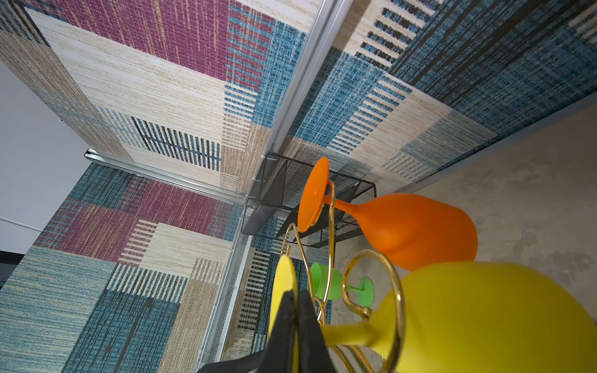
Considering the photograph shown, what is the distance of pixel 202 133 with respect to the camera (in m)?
0.537

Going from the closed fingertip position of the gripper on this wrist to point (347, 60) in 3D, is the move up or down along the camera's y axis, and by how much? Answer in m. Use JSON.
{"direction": "up", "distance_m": 0.235}

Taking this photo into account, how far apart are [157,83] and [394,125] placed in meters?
0.480

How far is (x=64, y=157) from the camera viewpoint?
636 millimetres

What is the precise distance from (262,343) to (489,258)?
67.8 centimetres

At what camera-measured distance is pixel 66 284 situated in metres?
0.594

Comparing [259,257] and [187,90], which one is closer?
[187,90]

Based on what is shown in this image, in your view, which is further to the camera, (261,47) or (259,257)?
(259,257)

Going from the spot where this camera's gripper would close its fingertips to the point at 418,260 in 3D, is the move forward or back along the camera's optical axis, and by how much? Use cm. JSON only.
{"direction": "forward", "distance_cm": 11.4}

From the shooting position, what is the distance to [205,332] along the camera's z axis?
66.4cm

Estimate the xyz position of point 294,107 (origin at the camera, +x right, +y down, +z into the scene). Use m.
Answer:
(-0.001, -0.123, 0.360)

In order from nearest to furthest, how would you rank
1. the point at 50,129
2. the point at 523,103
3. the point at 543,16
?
1. the point at 543,16
2. the point at 523,103
3. the point at 50,129

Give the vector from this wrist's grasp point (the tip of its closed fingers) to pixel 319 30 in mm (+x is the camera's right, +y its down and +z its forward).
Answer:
(30, -221, 154)

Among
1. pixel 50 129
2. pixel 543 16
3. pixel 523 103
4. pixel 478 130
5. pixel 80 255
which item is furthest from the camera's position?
pixel 80 255

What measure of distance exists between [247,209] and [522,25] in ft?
2.391

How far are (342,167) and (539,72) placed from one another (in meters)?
0.370

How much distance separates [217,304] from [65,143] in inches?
25.55

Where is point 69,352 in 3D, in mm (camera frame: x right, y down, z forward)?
(-592, 413, 549)

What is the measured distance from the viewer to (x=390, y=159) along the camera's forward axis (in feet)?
1.694

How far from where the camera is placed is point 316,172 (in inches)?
9.06

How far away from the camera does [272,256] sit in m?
0.820

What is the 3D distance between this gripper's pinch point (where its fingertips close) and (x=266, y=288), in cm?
75.0

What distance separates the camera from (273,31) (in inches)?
12.16

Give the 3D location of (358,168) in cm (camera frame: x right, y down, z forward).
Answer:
(17.2, -4.0, 57.1)

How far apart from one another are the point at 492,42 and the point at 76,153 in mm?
1053

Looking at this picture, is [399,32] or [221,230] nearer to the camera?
[399,32]

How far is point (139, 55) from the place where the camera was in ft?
1.196
